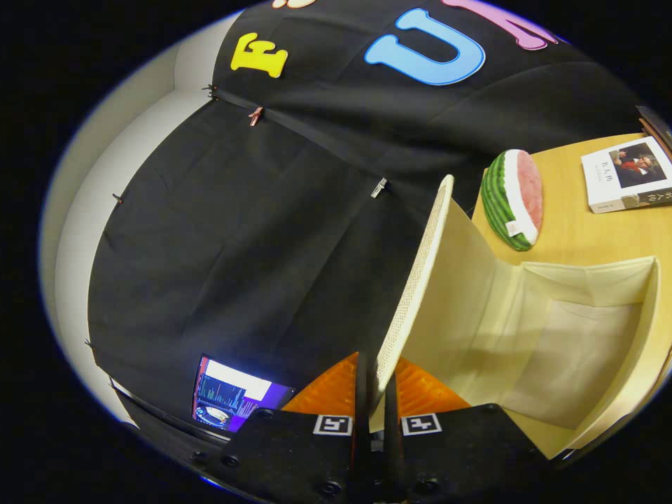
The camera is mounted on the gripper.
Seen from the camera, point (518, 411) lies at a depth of 19.3 cm.
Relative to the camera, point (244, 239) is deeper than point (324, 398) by 78.8 cm.
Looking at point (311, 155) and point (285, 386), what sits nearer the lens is point (285, 386).
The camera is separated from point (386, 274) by 95.0 cm.
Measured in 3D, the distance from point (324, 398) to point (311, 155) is 101.9 cm.
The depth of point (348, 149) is 91.0 cm.
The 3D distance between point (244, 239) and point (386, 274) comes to 60.9 cm.
